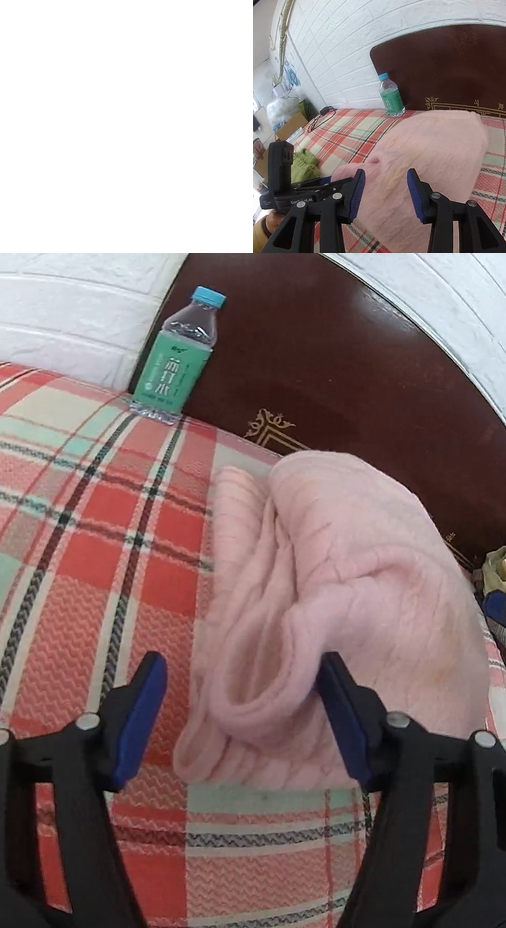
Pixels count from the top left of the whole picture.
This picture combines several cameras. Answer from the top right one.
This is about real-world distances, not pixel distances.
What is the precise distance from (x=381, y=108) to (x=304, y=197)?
500 millimetres

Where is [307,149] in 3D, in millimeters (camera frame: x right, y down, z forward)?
(-352, 103, 534)

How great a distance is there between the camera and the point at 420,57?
30.5 cm

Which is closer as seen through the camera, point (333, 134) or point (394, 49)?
point (394, 49)

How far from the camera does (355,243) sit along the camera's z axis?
15.2cm

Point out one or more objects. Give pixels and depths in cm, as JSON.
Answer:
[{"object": "green knit", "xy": [305, 165], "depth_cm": 33.9}]

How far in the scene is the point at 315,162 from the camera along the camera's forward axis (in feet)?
1.31

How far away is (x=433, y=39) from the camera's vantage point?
245 mm

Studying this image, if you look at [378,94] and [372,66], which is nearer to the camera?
[372,66]

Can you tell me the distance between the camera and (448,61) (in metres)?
0.26

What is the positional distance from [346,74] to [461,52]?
505 mm

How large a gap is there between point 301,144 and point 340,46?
57.7 centimetres

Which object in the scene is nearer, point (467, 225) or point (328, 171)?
point (467, 225)

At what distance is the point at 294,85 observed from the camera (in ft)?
3.88

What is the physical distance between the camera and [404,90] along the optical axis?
412 millimetres

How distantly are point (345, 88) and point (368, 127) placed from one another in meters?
0.32

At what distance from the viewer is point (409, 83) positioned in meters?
0.38

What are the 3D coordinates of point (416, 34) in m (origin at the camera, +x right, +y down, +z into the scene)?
(0.095, -0.250, 0.263)
